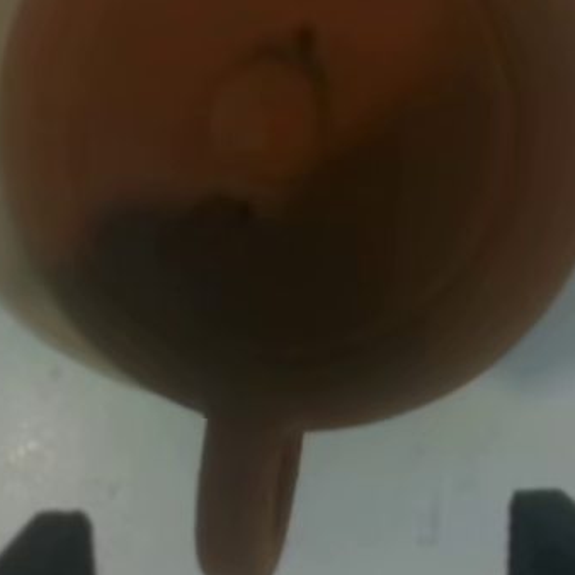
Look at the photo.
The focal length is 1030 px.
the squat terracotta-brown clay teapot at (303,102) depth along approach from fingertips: 1 inch
